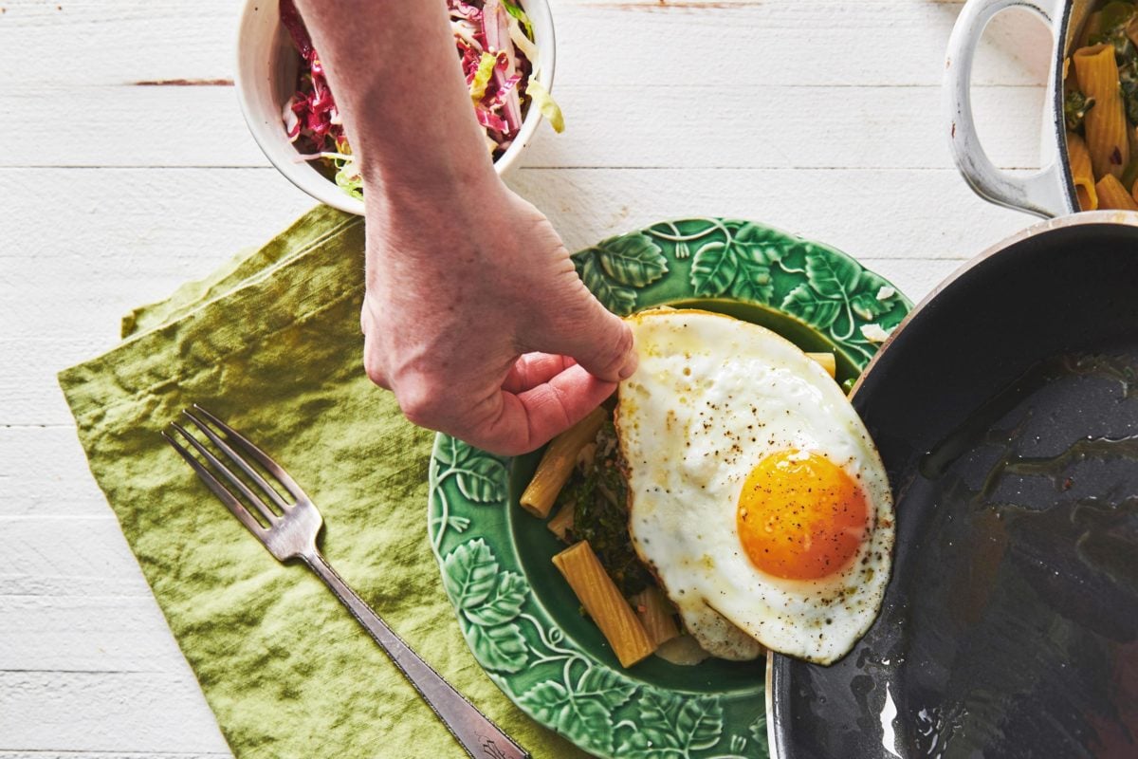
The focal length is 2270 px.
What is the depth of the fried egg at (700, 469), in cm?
81.3
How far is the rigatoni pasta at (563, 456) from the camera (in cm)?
82.9
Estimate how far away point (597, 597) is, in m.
0.82
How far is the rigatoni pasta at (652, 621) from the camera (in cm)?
83.0
